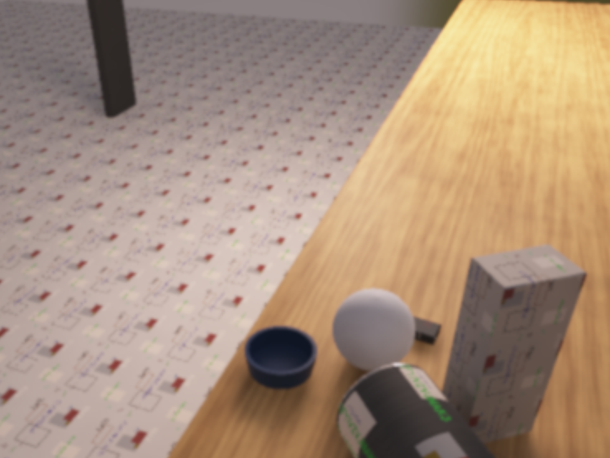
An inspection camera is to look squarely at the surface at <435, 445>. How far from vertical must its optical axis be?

11 deg.

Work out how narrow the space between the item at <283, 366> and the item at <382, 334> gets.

1.3 centimeters.

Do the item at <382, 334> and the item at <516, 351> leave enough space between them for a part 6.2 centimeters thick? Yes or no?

No.

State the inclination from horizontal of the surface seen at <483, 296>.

90 deg.

